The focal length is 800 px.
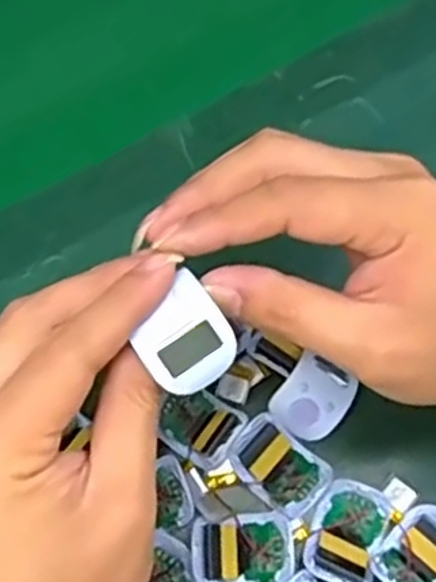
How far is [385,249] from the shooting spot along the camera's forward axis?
267mm

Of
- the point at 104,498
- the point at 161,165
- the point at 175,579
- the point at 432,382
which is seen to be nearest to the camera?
the point at 104,498

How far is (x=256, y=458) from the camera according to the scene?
364 mm

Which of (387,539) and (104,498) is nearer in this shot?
(104,498)

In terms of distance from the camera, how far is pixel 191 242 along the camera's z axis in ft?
0.89

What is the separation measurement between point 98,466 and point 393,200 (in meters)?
0.13

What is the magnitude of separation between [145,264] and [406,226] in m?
0.09

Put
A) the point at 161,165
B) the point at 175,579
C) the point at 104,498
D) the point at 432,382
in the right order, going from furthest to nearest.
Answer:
the point at 161,165 > the point at 175,579 > the point at 432,382 > the point at 104,498

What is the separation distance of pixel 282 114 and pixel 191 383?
0.21 metres

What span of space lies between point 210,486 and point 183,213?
13.9 cm

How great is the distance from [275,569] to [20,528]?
0.478ft

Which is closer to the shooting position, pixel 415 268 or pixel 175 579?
pixel 415 268

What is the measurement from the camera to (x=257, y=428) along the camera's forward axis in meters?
0.36

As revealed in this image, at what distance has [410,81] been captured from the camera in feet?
1.46

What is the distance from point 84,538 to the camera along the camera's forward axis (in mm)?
242

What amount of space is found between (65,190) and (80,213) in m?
0.02

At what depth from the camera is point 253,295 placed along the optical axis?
275 millimetres

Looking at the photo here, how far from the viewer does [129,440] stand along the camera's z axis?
0.26 meters

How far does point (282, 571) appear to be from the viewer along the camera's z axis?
341 millimetres

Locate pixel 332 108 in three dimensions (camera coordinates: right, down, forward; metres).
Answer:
(0.064, -0.101, 0.439)

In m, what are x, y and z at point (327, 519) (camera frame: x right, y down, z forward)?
(0.047, 0.098, 0.356)

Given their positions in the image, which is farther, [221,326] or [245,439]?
[245,439]

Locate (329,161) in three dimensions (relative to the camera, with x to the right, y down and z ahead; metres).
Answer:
(0.040, -0.047, 0.287)
